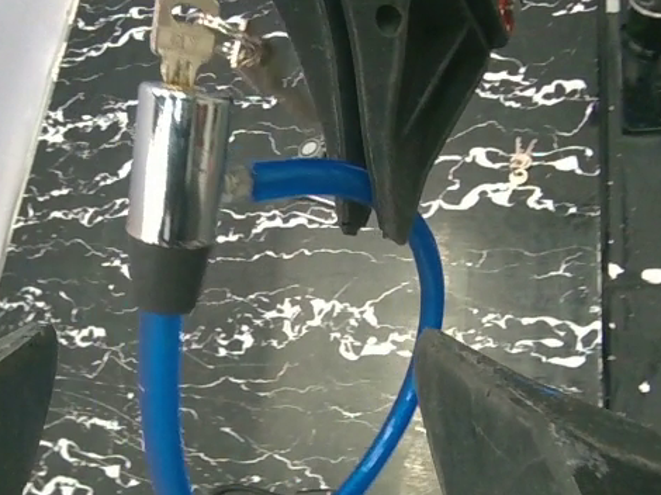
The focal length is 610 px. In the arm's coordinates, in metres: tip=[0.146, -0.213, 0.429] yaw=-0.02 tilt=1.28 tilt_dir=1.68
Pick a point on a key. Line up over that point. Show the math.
Key: pixel (183, 40)
Where the gripper would land: (442, 458)
Offset right in the image: about 0.000 m
Offset up in the image: about 0.069 m
Image right, in the arm's axes = (cos(yaw), sin(yaw)) = (cos(-0.02), sin(-0.02)) = (1.000, -0.020)
Image up, in the arm's axes = (-sin(yaw), cos(yaw)) = (0.020, 1.000)
Move = offset right * image right + offset up * image up = 0.000 * (1.000, -0.020) + 0.069 * (0.020, 1.000) = (0.001, 0.069) m
Goal = tip + move = (0.146, -0.213) + (0.001, 0.069) = (0.147, -0.144) m
Distance to move = sqrt(0.001^2 + 0.069^2) = 0.069 m
Lined up already (within 0.02 m)? 0.069 >= 0.02, so no
